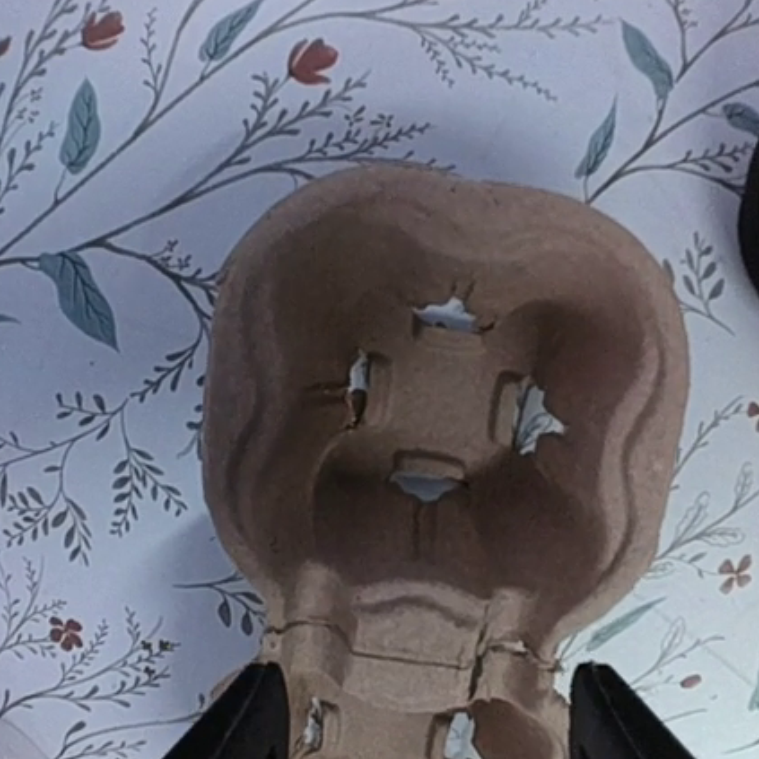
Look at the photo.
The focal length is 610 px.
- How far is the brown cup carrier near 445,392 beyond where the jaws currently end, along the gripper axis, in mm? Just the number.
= 89
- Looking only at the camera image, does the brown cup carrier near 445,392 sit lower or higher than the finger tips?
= higher
